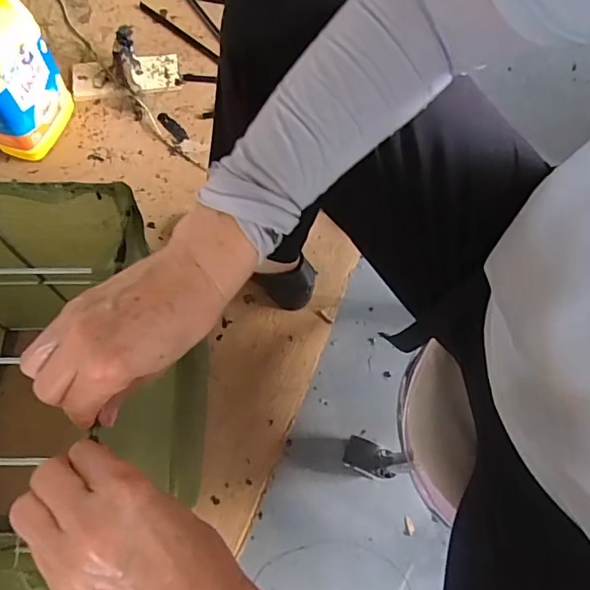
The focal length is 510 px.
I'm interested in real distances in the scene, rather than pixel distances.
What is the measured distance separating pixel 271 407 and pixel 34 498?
1.576 feet

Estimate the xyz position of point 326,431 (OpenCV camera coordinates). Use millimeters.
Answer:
(40, 184, 728)

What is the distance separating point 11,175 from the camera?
31.48 inches

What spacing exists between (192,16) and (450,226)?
2.544 feet

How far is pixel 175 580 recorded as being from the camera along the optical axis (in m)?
0.252

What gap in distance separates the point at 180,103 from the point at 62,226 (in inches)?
20.60

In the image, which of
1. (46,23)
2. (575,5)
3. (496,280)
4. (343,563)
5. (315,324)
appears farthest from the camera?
(46,23)

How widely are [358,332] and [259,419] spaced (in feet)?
0.631

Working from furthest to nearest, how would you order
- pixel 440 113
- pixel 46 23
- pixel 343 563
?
pixel 46 23
pixel 343 563
pixel 440 113

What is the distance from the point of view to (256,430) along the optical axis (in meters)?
0.718

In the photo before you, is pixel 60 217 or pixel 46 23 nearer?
pixel 60 217

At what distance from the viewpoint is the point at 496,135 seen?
0.420 metres

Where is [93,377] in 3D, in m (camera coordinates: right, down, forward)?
(-0.105, 0.042, 0.261)

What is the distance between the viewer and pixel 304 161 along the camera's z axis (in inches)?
11.74

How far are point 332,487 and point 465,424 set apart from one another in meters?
0.237

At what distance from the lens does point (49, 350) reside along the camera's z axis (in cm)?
28.3

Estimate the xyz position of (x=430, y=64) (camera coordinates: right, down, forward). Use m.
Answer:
(0.081, -0.139, 0.302)

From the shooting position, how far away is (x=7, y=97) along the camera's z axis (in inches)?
26.87

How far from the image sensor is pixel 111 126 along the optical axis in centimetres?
85.3

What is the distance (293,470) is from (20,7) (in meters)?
0.749

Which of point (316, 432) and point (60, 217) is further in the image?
point (316, 432)

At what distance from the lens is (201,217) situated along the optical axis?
0.973 feet

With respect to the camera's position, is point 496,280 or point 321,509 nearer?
point 496,280
